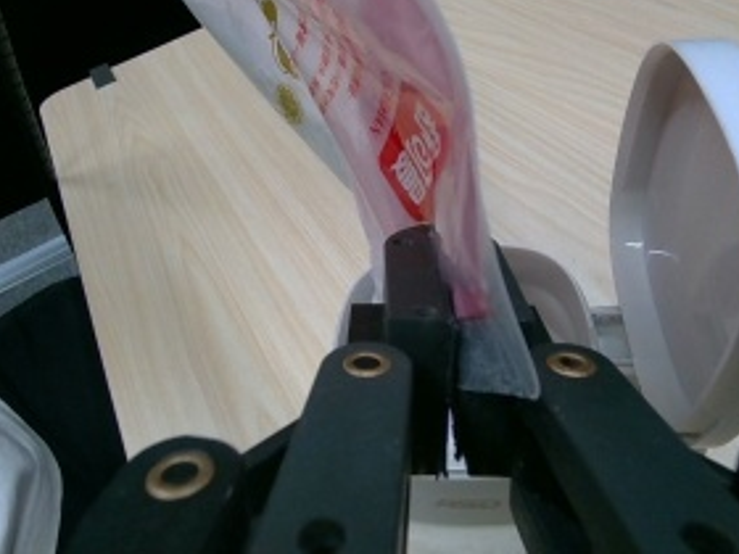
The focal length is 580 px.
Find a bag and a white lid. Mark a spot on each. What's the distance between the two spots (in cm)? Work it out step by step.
Bag: at (344, 96), depth: about 12.0 cm
White lid: at (690, 191), depth: about 12.9 cm
Difference in the image plane: about 7.9 cm
Depth difference = 12.9 - 12.0 = 0.9 cm
Straight-line distance = sqrt(difference in the image plane^2 + depth difference^2) = sqrt(7.9^2 + 0.9^2) = 8.0 cm
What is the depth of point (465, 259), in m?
0.08
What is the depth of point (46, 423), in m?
0.40
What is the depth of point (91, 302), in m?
0.36
